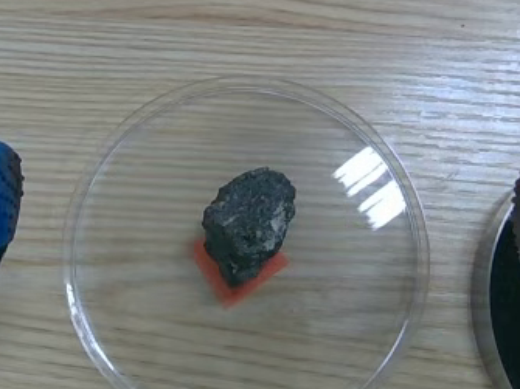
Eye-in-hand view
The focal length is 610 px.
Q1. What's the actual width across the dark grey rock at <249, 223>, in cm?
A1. 2.9 centimeters or so.

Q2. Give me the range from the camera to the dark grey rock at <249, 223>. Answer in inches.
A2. Estimated at 5.9 inches.

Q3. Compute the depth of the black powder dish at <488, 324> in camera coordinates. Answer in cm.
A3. The depth is 15.4 centimeters.

